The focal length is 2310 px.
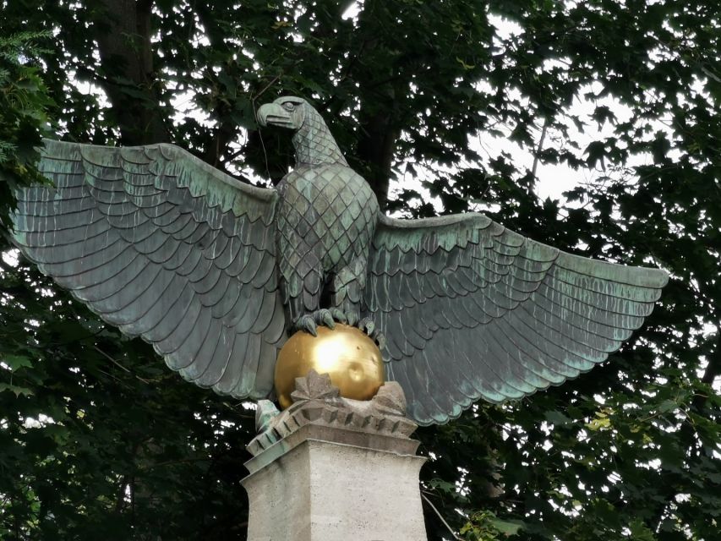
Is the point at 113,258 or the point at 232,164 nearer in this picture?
the point at 113,258

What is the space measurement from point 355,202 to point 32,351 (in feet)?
9.14

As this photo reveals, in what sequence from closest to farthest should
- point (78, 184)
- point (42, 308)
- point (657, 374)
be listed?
point (78, 184), point (42, 308), point (657, 374)

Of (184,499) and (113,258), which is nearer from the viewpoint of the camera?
(113,258)

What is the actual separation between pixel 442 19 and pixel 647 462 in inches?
136

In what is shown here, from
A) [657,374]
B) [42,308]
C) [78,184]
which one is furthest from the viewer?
[657,374]

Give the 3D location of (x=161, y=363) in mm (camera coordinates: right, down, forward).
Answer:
(-1343, 626, 15594)

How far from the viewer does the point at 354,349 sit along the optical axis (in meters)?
9.80

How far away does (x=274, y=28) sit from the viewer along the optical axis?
15641 millimetres

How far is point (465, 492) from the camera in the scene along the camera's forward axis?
629 inches

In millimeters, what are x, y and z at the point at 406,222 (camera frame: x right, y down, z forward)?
(216, -226, 10898)

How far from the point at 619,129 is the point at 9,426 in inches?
244

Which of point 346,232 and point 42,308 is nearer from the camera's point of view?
point 346,232

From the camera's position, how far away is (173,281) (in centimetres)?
1034

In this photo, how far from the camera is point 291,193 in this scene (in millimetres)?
10492

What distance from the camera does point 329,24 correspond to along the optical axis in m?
16.1

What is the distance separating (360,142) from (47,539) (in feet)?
17.0

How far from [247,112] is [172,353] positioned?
4.61m

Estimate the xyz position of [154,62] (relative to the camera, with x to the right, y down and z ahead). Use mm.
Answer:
(-1571, -1587, 17562)

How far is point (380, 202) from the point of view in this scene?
1702 centimetres

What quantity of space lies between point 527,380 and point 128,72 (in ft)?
20.1

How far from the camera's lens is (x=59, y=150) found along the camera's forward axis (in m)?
9.97

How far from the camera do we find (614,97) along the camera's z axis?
57.5 ft
